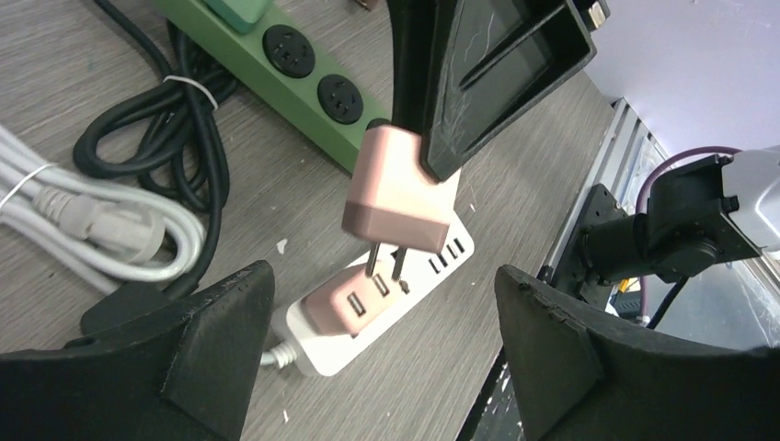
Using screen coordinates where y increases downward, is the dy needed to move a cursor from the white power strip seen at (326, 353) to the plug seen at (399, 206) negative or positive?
negative
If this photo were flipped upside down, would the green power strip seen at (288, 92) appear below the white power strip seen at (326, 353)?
yes
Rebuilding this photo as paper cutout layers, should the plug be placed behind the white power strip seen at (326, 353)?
no
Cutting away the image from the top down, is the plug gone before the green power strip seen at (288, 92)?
no
